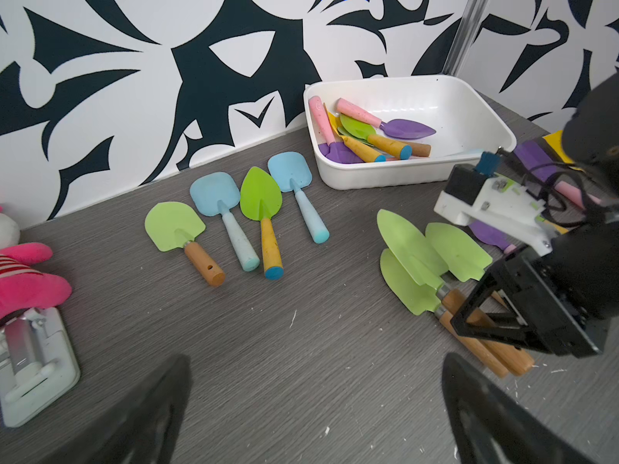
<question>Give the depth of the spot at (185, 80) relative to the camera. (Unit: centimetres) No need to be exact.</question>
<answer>42 cm.</answer>
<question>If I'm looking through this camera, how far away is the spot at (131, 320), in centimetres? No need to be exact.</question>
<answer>34 cm.</answer>
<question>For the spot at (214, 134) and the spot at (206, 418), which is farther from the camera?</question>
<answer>The spot at (214, 134).</answer>
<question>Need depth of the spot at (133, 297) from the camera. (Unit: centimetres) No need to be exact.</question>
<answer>35 cm.</answer>
